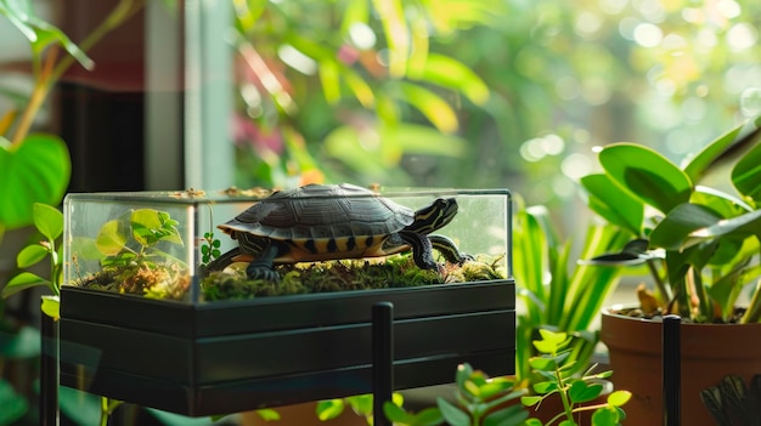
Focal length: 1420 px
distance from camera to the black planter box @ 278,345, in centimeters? 117.2 centimeters
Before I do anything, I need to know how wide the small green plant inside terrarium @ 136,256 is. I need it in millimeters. 94 millimeters
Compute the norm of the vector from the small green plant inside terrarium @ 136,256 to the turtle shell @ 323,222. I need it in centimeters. 16.4 centimeters
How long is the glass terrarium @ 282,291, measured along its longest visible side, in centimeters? 39.0 centimeters
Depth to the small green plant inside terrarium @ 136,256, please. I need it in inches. 48.1 inches
